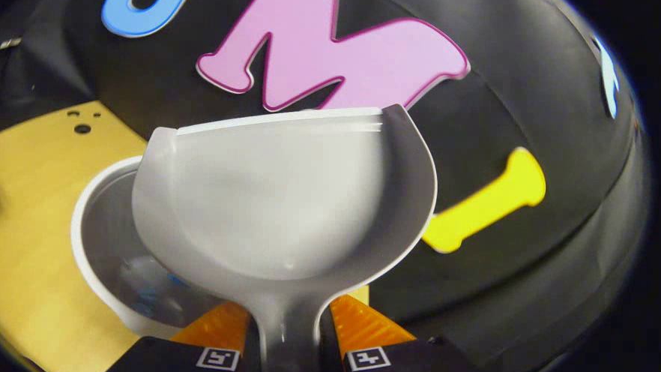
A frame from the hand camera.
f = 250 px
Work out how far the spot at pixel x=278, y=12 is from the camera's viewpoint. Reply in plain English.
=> The depth of the spot at pixel x=278, y=12 is 27.1 centimetres.
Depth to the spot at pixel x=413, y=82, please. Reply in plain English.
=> The spot at pixel x=413, y=82 appears at a camera distance of 31.2 centimetres.
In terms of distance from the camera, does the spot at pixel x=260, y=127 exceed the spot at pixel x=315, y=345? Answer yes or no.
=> yes
